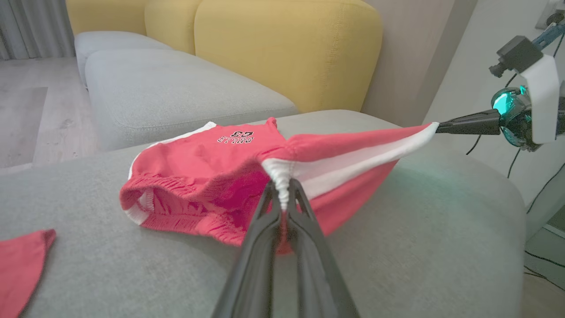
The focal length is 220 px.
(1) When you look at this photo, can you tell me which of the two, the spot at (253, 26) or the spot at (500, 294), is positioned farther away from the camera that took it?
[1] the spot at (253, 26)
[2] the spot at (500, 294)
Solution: [1] the spot at (253, 26)
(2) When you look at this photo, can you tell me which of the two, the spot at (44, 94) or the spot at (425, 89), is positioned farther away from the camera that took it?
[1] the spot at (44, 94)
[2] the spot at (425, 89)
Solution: [1] the spot at (44, 94)
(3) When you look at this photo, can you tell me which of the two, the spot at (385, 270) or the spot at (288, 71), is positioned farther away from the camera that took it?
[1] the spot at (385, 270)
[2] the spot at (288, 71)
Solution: [2] the spot at (288, 71)
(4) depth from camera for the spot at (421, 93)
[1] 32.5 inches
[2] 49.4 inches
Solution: [1] 32.5 inches
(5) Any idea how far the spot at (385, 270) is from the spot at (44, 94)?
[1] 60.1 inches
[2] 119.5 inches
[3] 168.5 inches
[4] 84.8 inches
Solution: [4] 84.8 inches
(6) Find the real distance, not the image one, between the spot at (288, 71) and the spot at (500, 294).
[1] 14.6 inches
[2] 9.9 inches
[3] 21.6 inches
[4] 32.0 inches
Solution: [4] 32.0 inches
